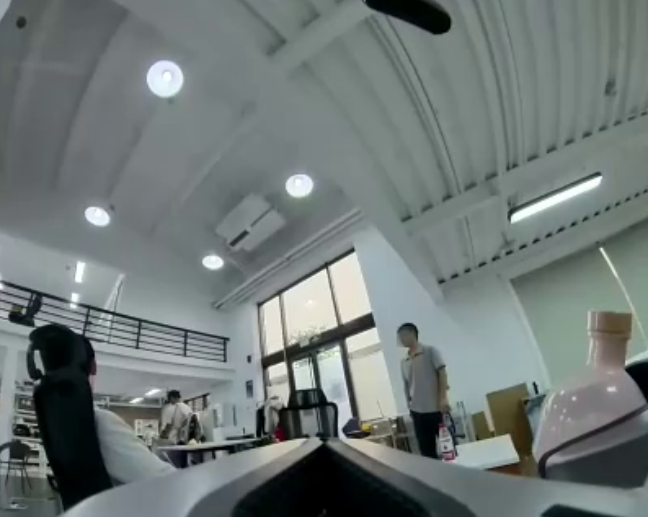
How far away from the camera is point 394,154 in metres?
1.993

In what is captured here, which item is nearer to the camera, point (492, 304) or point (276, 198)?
point (492, 304)

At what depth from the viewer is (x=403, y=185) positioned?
2264 millimetres

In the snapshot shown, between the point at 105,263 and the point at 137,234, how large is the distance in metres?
1.133

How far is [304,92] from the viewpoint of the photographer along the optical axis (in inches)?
55.03

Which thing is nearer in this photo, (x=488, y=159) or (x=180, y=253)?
(x=488, y=159)

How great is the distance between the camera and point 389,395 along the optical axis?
12.954 feet

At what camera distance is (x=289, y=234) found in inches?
248.87

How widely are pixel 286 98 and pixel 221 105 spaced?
361.5 centimetres

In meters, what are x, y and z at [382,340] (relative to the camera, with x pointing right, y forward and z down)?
(1.074, 4.189, 1.445)

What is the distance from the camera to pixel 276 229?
5898mm

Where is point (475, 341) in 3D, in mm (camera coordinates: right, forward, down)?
(2371, 3301, 1190)

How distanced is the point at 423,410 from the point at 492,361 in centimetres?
209.7

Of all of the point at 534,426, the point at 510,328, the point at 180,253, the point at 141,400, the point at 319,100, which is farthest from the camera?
the point at 180,253

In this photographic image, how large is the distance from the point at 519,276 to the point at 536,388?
5.961ft

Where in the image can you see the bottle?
(598, 392)

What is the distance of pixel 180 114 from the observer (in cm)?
396.1

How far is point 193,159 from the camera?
4.671m
